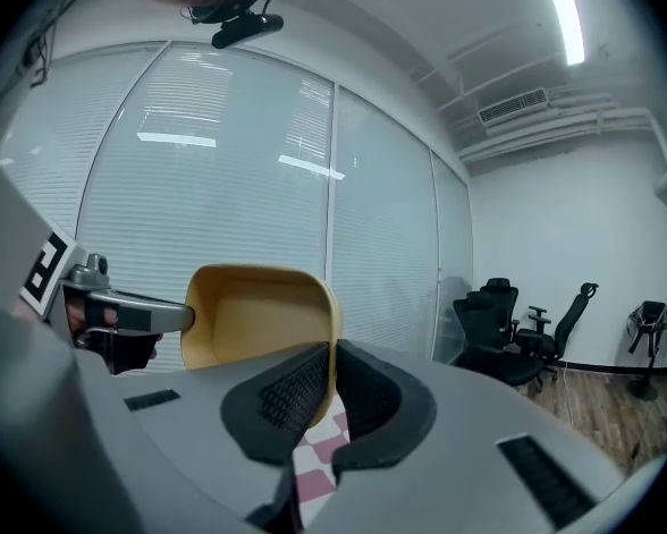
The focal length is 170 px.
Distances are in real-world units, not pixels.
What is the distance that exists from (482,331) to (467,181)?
2012 millimetres

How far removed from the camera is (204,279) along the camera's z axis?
5.68 inches

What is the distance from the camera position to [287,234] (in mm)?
697

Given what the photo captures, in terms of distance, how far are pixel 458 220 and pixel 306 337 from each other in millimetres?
2165

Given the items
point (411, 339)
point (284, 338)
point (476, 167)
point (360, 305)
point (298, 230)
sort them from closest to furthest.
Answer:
1. point (284, 338)
2. point (298, 230)
3. point (360, 305)
4. point (411, 339)
5. point (476, 167)

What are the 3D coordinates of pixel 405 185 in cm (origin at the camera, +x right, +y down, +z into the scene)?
(52.4, -58.8, 110.2)

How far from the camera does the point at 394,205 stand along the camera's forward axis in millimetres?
1029

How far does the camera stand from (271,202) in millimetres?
654

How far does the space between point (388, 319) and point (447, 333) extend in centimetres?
102.5

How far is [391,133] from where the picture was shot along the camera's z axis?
1.046 m

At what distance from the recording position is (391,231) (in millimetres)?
1018

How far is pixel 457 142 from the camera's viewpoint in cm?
184.9

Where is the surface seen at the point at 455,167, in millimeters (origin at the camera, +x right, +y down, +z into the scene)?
(1537, -1232, 1663)

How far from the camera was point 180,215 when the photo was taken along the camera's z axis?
480mm

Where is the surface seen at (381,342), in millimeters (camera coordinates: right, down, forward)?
(294, 470, 992)

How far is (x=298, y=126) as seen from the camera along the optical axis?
0.687m

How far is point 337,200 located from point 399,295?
713mm

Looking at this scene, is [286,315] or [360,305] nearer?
[286,315]

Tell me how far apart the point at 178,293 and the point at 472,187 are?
10.502ft

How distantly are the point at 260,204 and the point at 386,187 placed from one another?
0.773 metres

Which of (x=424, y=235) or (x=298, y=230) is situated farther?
(x=424, y=235)

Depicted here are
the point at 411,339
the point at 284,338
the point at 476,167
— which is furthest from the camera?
the point at 476,167
